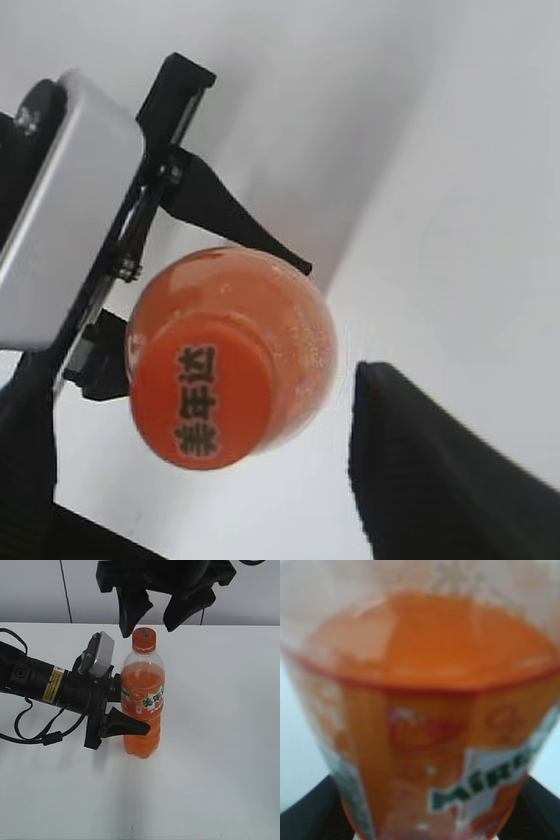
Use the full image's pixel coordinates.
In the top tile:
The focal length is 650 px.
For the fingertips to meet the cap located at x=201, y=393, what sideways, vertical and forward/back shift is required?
left by 0.0 cm; up by 0.1 cm; forward by 0.6 cm
